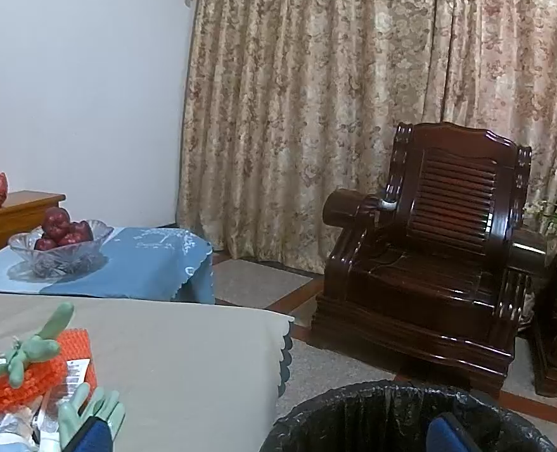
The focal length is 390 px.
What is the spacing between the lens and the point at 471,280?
56.38 inches

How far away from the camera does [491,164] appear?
1.69 m

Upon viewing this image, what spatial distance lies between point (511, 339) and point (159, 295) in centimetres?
113.2

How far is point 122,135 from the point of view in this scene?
7.536 feet

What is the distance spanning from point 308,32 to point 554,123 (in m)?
1.50

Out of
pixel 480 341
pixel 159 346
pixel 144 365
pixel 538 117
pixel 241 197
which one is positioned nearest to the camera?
pixel 144 365

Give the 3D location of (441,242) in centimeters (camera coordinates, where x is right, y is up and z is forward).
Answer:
(77.6, -5.5, 174.9)

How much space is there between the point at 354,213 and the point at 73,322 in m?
1.05

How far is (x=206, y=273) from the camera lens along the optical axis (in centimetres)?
129.6

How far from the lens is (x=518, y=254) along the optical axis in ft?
3.60

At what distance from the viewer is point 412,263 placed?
62.18 inches

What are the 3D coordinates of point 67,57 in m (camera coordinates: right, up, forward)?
(-1.138, 1.005, 1.807)

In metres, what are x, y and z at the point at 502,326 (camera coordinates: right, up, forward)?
(0.764, -0.307, 1.136)

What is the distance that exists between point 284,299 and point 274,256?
1.921 feet

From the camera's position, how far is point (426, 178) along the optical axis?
1833 millimetres

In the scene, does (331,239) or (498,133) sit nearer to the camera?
(498,133)

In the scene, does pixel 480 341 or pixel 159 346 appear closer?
pixel 159 346

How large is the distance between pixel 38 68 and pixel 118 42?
60.0 centimetres

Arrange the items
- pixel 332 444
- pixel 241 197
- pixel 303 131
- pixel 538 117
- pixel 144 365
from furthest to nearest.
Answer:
1. pixel 241 197
2. pixel 303 131
3. pixel 538 117
4. pixel 144 365
5. pixel 332 444

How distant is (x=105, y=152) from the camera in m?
2.19

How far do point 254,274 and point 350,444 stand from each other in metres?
1.98

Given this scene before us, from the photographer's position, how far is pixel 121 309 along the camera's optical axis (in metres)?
0.65

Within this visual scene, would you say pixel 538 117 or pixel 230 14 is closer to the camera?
pixel 538 117
